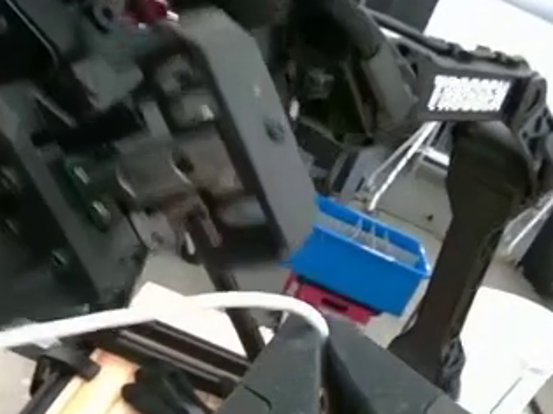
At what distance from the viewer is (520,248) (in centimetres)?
463.8

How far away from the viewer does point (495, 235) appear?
1.680 feet

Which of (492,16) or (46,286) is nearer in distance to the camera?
(46,286)

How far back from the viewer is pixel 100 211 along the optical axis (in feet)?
0.506

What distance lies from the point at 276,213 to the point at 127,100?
5.4 centimetres

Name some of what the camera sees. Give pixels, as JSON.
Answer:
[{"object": "white cord", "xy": [255, 300]}]

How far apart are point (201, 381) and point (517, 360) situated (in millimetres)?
1322

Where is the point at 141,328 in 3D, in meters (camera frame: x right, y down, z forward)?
(-0.162, 0.147, 0.671)

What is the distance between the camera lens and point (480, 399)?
1.747 metres

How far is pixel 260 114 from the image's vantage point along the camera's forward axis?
0.126 m

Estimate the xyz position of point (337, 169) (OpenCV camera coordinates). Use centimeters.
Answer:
(33.5, -20.2, 315.6)

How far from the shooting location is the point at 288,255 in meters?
0.130

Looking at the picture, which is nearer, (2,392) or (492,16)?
(2,392)

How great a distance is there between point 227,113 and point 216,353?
0.597 metres

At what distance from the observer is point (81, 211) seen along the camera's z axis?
15.3 cm

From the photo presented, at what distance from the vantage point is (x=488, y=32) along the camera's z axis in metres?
4.437

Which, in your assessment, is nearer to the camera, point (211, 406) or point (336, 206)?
point (211, 406)

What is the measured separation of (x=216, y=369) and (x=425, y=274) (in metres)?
1.488
